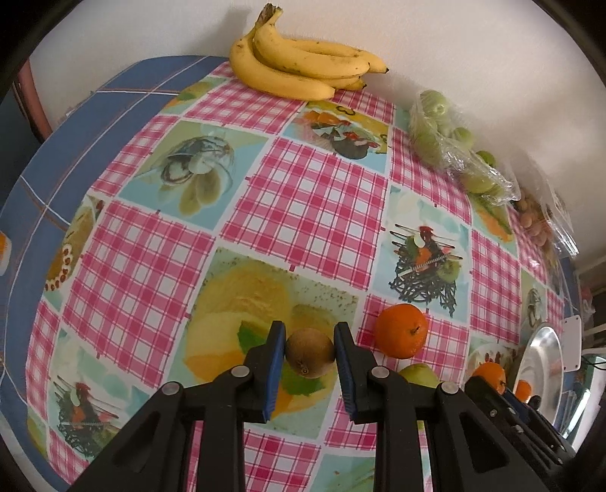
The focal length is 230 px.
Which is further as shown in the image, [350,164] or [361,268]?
[350,164]

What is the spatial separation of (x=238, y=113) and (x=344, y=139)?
0.123m

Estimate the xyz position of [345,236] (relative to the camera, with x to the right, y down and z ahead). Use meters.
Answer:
(0.031, -0.024, 0.186)

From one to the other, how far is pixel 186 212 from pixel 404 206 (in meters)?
0.198

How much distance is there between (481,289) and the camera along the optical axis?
202 millimetres

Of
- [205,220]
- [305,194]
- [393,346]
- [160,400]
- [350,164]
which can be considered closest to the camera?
[160,400]

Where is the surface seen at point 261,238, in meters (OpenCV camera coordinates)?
(-0.034, -0.021, 0.171)

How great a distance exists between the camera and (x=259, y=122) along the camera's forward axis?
0.695 ft

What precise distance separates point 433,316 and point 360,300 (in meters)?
0.073

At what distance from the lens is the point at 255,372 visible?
0.075m

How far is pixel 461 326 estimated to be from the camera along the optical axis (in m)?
0.182

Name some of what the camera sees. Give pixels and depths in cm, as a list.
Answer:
- brown kiwi (309, 353): 10.3 cm

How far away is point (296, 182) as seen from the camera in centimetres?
19.4

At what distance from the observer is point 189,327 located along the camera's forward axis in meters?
0.140

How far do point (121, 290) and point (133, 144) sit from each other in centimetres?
16.7

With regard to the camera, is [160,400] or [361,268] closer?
[160,400]

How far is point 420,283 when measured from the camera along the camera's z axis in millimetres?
188

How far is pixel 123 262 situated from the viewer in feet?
0.465
